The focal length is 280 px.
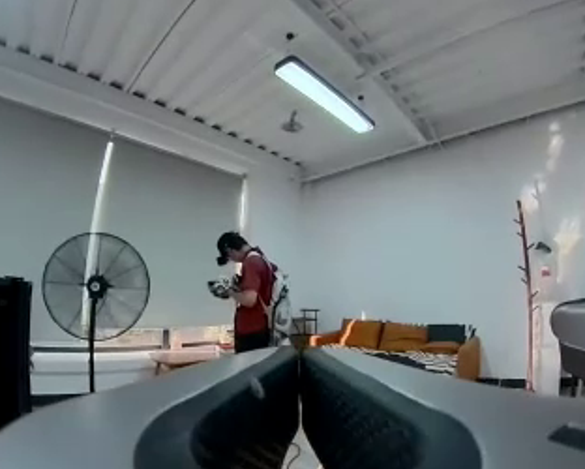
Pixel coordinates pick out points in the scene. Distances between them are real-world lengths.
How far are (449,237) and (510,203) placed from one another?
0.723 meters

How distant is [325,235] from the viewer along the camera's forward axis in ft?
12.868

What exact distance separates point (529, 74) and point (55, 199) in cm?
449.9

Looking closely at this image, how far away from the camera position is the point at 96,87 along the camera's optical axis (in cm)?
216.5

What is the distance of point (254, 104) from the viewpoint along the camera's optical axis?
2.697m

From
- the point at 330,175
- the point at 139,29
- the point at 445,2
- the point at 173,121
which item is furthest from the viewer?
the point at 330,175

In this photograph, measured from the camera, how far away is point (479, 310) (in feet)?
8.140

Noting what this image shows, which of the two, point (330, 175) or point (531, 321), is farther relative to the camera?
point (330, 175)

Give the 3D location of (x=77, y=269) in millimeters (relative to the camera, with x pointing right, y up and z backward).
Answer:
(-1548, -279, -1774)

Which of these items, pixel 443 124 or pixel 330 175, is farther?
pixel 330 175

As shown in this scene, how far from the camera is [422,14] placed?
4.971 feet

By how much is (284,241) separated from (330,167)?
1.225 meters

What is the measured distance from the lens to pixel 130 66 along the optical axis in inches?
81.01

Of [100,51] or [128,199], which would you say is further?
[128,199]

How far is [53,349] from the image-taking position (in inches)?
78.86

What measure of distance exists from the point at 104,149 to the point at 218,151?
131.2 cm

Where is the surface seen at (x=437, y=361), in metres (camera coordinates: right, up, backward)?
(1.290, -1.156, -2.299)

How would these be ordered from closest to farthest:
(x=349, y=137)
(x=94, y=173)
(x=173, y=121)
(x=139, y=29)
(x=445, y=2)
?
1. (x=445, y=2)
2. (x=139, y=29)
3. (x=94, y=173)
4. (x=173, y=121)
5. (x=349, y=137)

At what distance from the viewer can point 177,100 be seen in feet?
8.536

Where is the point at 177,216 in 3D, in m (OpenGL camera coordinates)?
(-1.275, 0.184, -3.001)

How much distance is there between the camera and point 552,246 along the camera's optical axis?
6.817 feet

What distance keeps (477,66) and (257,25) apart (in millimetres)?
1874

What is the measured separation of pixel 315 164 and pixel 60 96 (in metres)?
3.292
